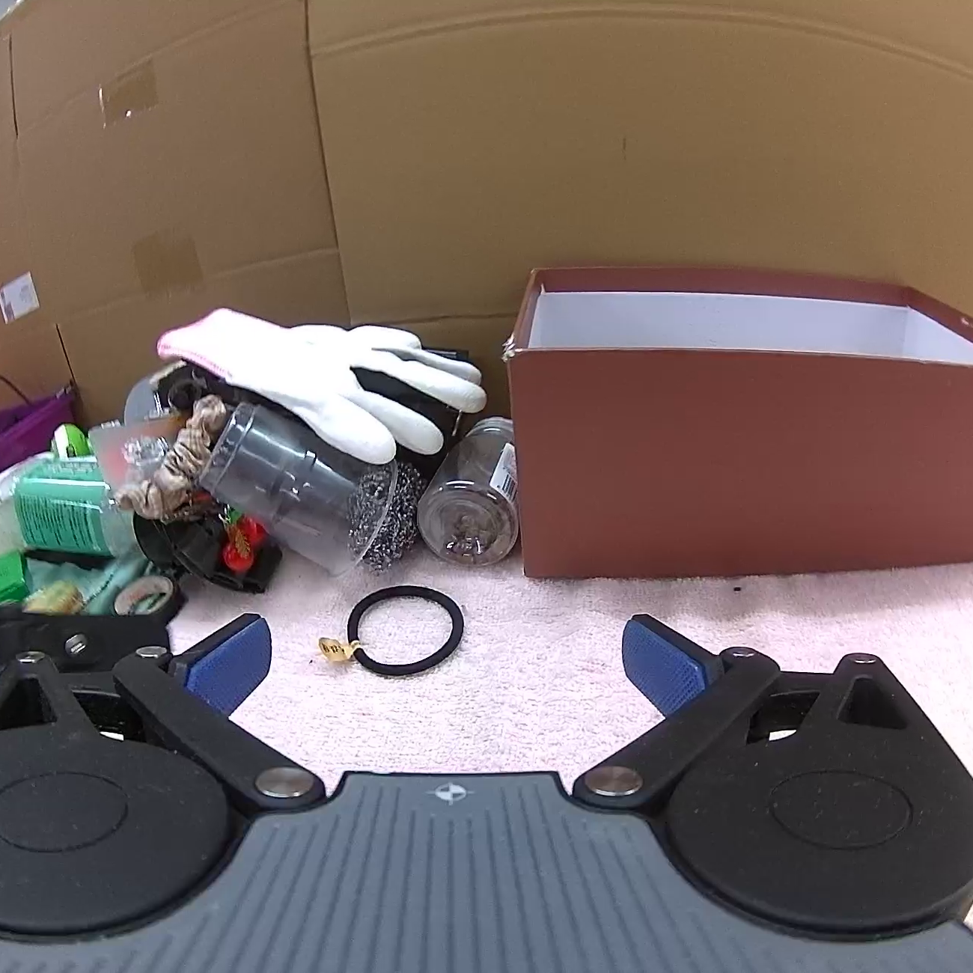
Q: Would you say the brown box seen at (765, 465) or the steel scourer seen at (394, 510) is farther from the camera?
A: The steel scourer
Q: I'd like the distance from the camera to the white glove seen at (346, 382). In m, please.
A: 0.248 m
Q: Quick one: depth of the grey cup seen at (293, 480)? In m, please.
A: 0.234 m
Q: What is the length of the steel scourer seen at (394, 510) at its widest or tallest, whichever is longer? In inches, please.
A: 2.0 in
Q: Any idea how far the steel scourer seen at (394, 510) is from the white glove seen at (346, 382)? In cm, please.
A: 6.2 cm
